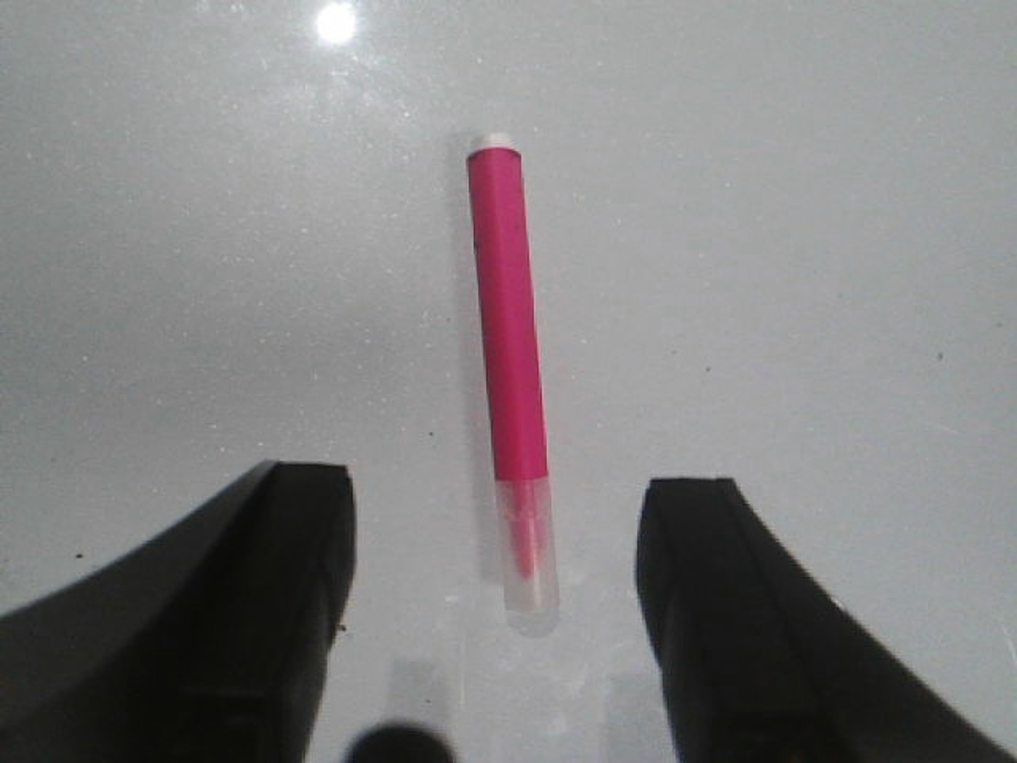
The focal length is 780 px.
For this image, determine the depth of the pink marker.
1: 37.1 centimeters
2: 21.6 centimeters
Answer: 2: 21.6 centimeters
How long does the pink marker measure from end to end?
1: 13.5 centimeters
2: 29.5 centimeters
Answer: 1: 13.5 centimeters
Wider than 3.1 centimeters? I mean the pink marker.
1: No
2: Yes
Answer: 1: No
